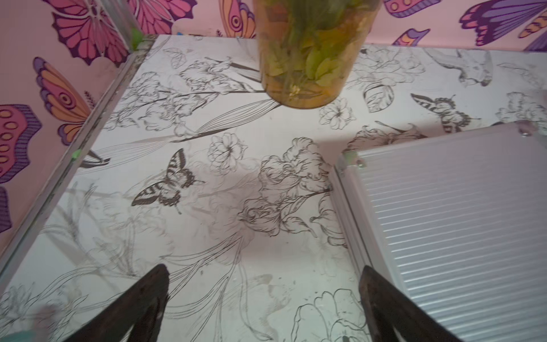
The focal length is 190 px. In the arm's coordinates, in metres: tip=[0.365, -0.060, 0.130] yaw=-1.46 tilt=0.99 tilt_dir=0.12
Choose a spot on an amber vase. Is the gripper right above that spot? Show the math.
Amber vase: pixel (311, 59)
Where the gripper would land: (265, 281)
Error right in the picture ≈ 0.060 m
Error up in the picture ≈ 0.229 m
Picture right, in the arm's axes = (cos(yaw), sin(yaw)) = (cos(-1.46), sin(-1.46)) = (0.111, -0.994)
Picture up, in the arm's axes = (-sin(yaw), cos(yaw)) = (0.994, 0.111)
Move = error right * picture right + error up * picture up = 0.060 * (0.111, -0.994) + 0.229 * (0.994, 0.111) = (0.234, -0.034) m
New position = tip + move = (0.365, -0.060) + (0.234, -0.034) = (0.599, -0.094) m
Distance to move = sqrt(0.234^2 + (-0.034)^2) = 0.236 m
Lined up (within 0.02 m)? 0.236 >= 0.02, so no
